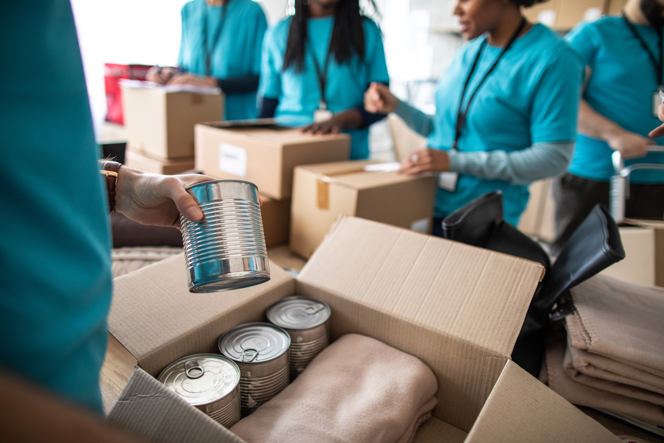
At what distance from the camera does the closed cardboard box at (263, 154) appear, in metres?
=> 1.166m
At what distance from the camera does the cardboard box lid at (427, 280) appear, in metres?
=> 0.756m
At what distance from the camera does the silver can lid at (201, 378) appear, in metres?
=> 0.634m
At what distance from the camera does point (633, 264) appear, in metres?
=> 1.024m
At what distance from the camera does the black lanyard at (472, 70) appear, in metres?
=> 1.200m
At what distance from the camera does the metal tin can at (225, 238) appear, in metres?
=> 0.569m
